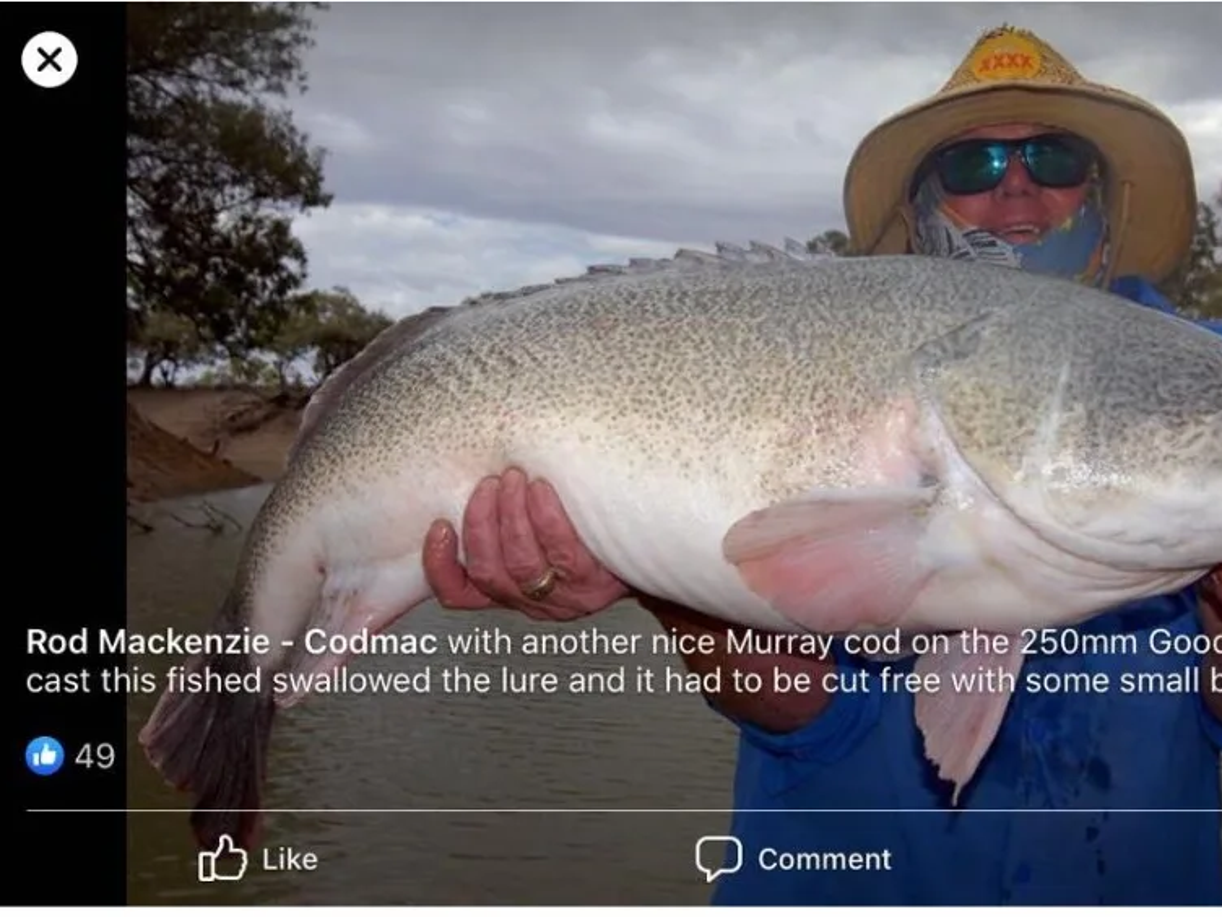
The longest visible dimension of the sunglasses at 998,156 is 15 centimetres.
